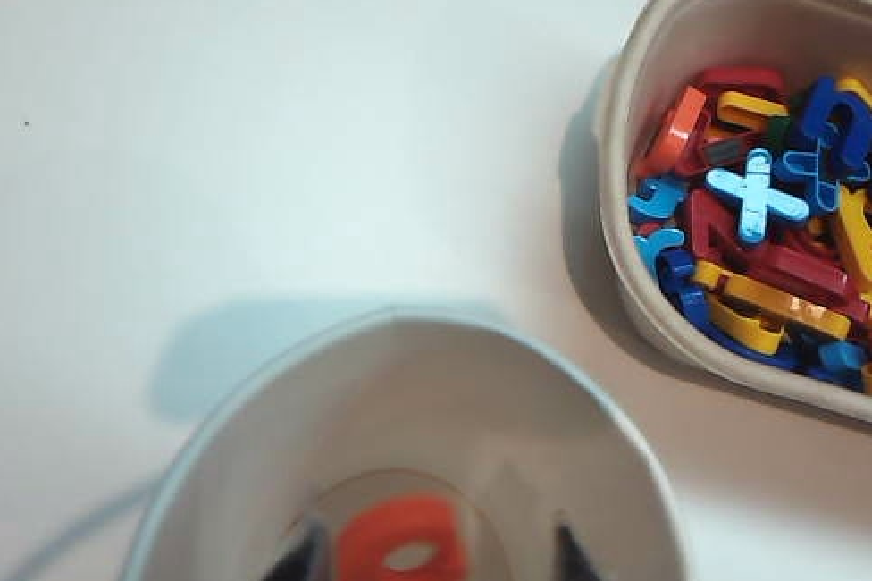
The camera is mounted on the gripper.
[request] If someone blew on the tray near 620,192 from the side facing away from the middle of the photo, which way would it drift in the image, left or right?
[reply] Left.
[request] To move the paper cup near 256,410 toward the frame edge it is already nearest, should the wrist yaw left or right?
[reply] Right.
